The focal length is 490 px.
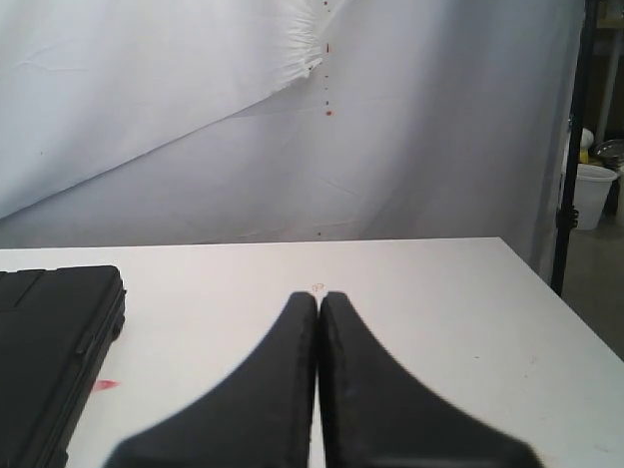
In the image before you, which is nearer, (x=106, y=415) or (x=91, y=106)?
(x=106, y=415)

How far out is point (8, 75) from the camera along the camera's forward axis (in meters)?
0.893

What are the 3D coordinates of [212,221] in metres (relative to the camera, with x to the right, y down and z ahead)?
(-0.213, -0.028, 1.049)

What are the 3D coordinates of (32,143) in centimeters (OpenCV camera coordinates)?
(-53.4, -17.4, 94.2)

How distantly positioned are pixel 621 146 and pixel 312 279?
361.4 cm

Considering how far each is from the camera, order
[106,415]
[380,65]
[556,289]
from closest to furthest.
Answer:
[106,415]
[380,65]
[556,289]

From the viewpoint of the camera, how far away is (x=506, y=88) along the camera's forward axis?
975mm

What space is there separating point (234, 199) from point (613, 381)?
2.466 ft

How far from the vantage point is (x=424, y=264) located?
0.676m

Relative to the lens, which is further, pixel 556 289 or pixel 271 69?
pixel 556 289

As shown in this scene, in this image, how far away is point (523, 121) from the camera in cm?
100.3

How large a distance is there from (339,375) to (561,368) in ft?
1.561

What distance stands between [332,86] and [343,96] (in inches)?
1.17

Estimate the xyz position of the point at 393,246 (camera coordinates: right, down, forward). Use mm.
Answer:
(121, 19, 729)

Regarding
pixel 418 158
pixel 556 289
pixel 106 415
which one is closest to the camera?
pixel 106 415

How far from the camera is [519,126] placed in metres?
1.008

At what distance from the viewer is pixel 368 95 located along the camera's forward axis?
97.3 cm

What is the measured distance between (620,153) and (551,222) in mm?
2772

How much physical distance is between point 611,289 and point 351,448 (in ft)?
8.092

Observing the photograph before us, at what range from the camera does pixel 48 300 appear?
0.468 m

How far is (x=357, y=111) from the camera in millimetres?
985

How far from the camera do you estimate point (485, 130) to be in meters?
1.011

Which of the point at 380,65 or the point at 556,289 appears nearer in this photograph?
the point at 380,65
